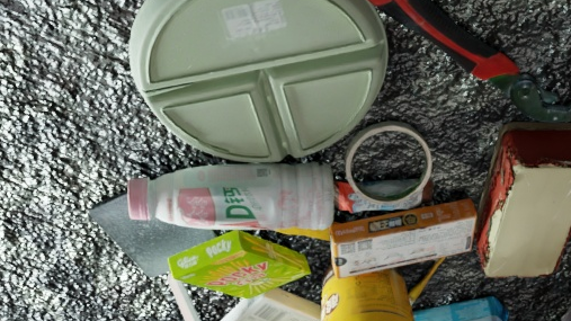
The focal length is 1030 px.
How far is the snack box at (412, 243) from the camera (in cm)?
109.4
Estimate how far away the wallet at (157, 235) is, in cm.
107.8
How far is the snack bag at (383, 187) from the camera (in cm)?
105.9
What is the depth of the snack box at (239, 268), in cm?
108.3
